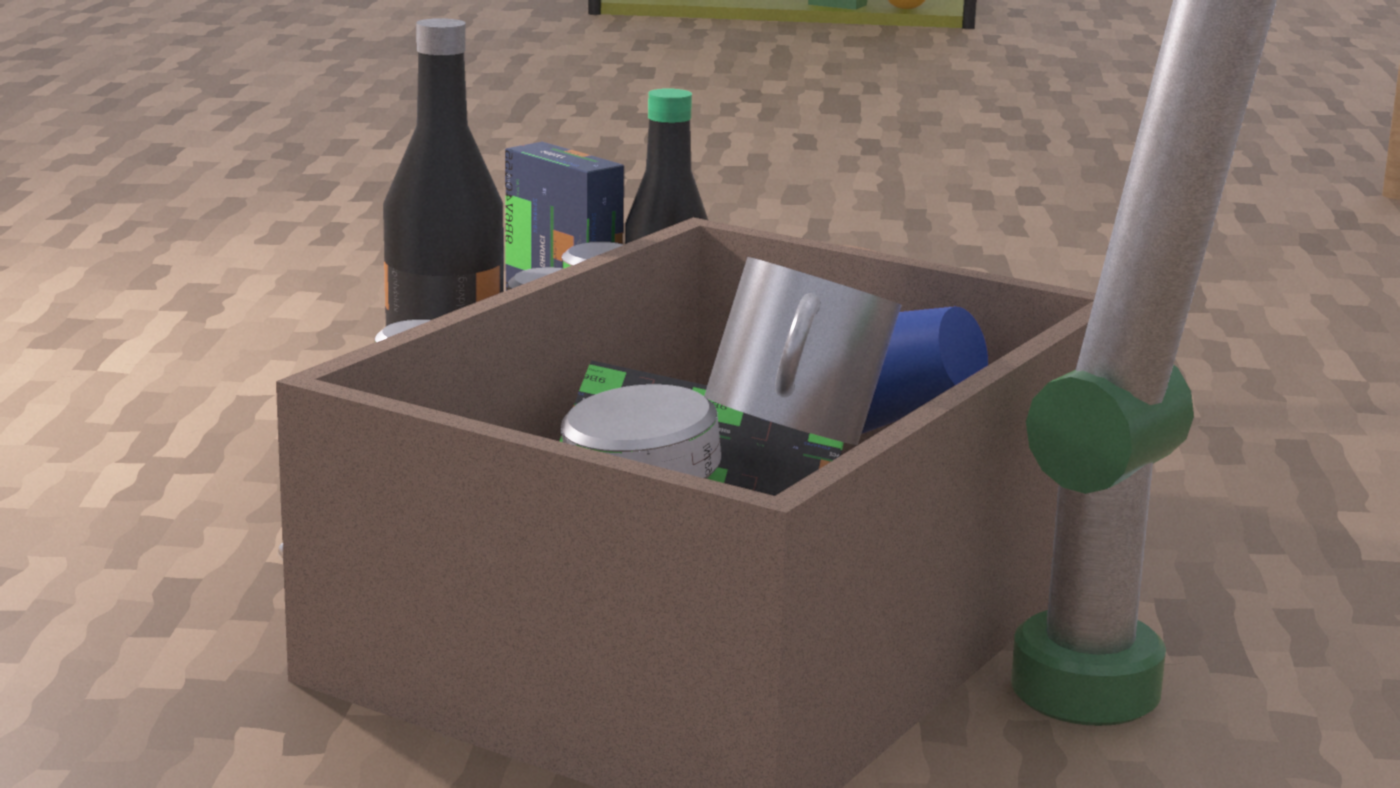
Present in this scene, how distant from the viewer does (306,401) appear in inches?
44.62

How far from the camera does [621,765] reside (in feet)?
3.57

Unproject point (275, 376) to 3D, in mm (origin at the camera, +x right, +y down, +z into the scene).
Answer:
(-315, -13, 1660)

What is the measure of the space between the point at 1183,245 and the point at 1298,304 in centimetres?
85.5

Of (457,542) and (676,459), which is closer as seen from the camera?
(457,542)

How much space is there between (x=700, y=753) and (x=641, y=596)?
0.263ft

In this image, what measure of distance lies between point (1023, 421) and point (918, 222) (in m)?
0.92

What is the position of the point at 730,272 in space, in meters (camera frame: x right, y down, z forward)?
(0.020, -0.078, 1.442)

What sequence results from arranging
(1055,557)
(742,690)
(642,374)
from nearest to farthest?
(742,690), (1055,557), (642,374)

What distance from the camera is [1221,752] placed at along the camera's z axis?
114.9 cm

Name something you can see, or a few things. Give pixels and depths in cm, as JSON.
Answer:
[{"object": "mug", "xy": [802, 351], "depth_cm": 116.0}]

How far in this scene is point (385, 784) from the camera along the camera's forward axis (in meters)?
1.10

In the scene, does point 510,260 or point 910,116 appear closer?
point 510,260

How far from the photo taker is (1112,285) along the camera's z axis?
43.66 inches

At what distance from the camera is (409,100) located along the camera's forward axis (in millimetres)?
2569

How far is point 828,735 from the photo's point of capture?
1.08 meters

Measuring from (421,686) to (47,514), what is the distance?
0.38 meters

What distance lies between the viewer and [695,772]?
1063 millimetres
